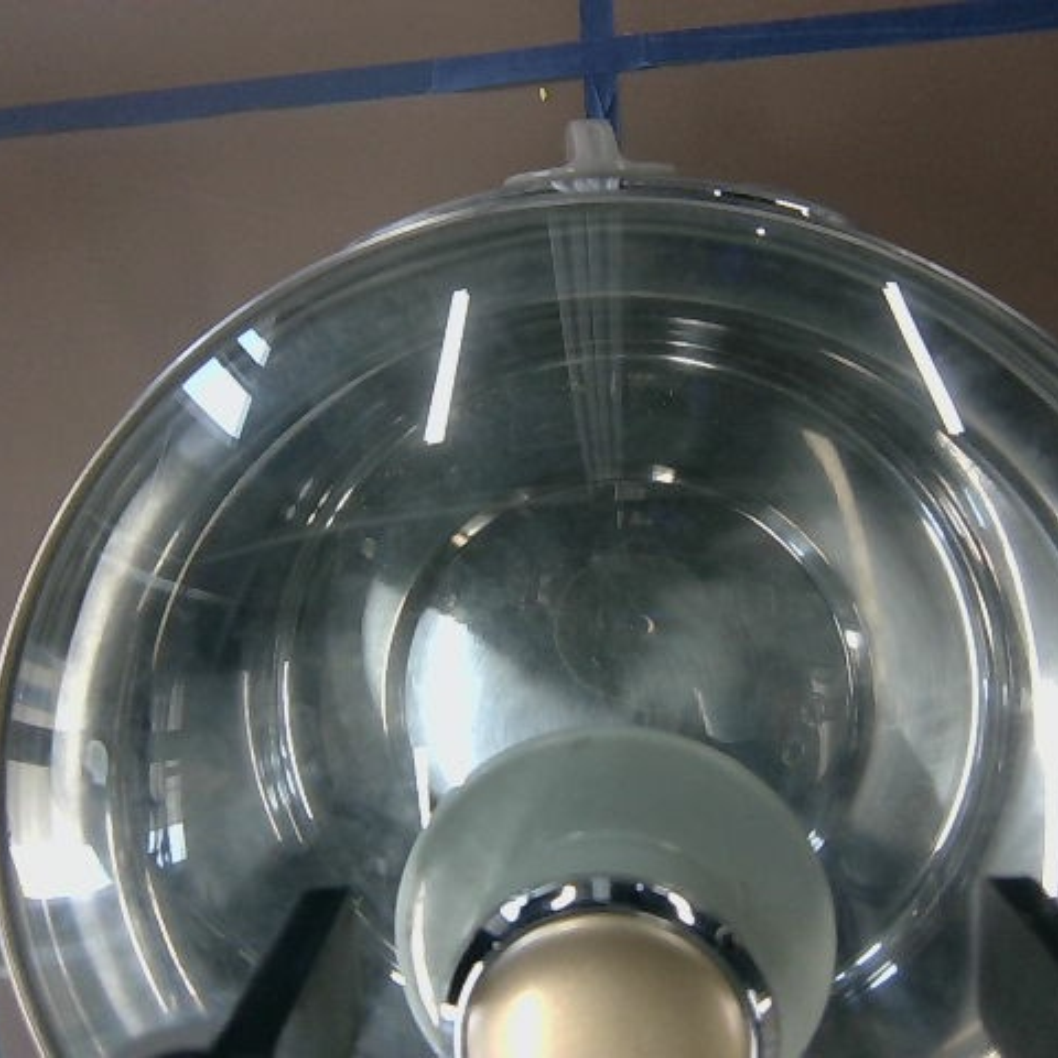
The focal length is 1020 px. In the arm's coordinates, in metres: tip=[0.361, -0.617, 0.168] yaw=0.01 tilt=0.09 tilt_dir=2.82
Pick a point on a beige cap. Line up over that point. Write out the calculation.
Beige cap: at (609, 997)
Going straight down, the gripper lands at: (659, 905)
Offset right in the image ≈ -0.006 m
Offset up in the image ≈ 0.001 m
Image right, in the arm's axes = (cos(yaw), sin(yaw)) = (cos(0.01), sin(0.01)) = (1.000, 0.010)
Image up, in the arm's axes = (-sin(yaw), cos(yaw)) = (-0.010, 1.000)
Move = offset right · image right + offset up · image up = -0.006 · (1.000, 0.010) + 0.001 · (-0.010, 1.000) = (-0.006, 0.001) m
New position = tip + move = (0.361, -0.617) + (-0.006, 0.001) = (0.355, -0.616) m
Length of the move = √((-0.006)² + 0.001²) = 0.006 m
Lined up already (within 0.02 m)? 0.006 < 0.02, so yes
